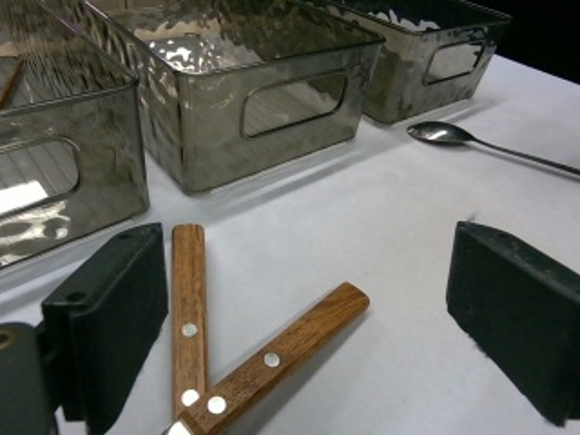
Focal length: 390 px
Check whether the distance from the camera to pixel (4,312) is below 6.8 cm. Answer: No.
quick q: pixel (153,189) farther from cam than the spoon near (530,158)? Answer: No.
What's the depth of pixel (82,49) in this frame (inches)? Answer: Roughly 8.3 in.
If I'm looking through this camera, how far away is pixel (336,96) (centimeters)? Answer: Roughly 28.2 cm.
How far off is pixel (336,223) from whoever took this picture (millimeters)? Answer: Roughly 235 mm.
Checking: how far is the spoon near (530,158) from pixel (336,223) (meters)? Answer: Roughly 0.196 m.
